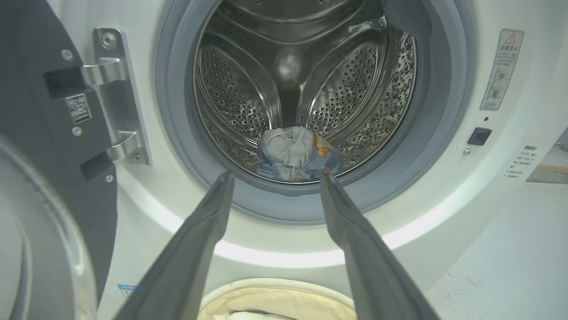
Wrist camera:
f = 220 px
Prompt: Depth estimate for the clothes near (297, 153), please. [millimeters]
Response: 364 millimeters

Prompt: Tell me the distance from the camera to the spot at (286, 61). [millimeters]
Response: 478 millimeters

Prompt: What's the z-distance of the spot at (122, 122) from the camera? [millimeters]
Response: 190 millimeters

